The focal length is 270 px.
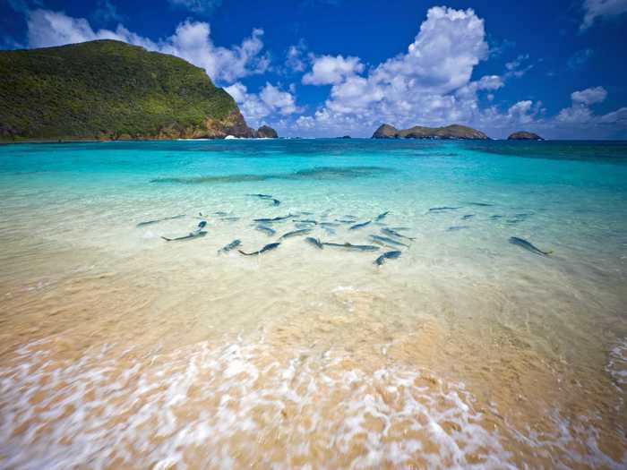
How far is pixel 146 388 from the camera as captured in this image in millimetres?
2492

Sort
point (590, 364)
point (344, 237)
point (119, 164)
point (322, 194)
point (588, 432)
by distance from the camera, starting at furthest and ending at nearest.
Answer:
point (119, 164), point (322, 194), point (344, 237), point (590, 364), point (588, 432)

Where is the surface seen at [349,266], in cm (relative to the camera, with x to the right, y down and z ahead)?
(71, 61, 523)

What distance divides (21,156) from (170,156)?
1548 centimetres

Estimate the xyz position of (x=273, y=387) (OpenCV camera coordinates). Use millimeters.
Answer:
(-381, 1454, 2559)

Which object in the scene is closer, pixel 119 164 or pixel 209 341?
pixel 209 341

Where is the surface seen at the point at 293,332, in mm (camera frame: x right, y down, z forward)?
(-249, 1206, 3309)

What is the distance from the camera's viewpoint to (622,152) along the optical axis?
47469 mm

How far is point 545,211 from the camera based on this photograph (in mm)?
9312

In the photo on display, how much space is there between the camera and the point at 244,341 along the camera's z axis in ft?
10.3

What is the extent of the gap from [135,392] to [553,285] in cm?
607

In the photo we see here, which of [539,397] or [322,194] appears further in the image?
[322,194]

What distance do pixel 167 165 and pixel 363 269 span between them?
24.9 meters

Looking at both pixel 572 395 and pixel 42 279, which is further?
pixel 42 279

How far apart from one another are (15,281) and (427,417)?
6168 mm

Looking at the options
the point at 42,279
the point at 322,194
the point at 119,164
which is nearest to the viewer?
the point at 42,279

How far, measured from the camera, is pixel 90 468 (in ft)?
6.12

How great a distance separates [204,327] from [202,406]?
3.85 ft

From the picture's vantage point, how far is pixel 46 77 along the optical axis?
7506cm

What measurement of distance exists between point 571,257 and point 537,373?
4324 mm

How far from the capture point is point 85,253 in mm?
5508

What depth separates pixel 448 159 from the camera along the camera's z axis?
31.0 metres

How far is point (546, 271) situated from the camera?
4.97 meters
